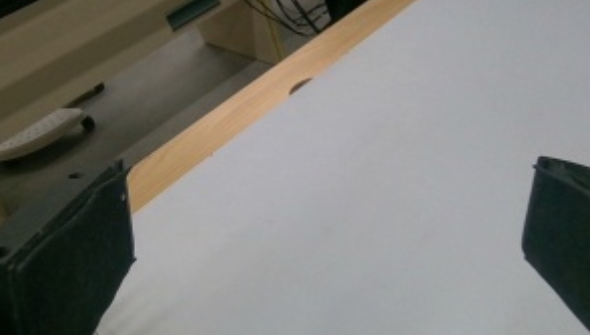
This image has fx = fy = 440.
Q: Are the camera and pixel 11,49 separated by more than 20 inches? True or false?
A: true
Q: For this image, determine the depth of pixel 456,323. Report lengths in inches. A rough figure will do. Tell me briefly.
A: 10 inches.
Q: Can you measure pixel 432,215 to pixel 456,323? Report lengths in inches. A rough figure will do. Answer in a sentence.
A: I'd say 3 inches.
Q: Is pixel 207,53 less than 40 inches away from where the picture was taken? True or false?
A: false
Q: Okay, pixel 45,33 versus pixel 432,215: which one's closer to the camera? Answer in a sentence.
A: The nearer one is pixel 432,215.
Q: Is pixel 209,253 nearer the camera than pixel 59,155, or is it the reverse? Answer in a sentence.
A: It looks like pixel 209,253 is nearer.
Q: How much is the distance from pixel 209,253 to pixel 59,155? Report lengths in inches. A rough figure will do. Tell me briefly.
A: Close to 65 inches.
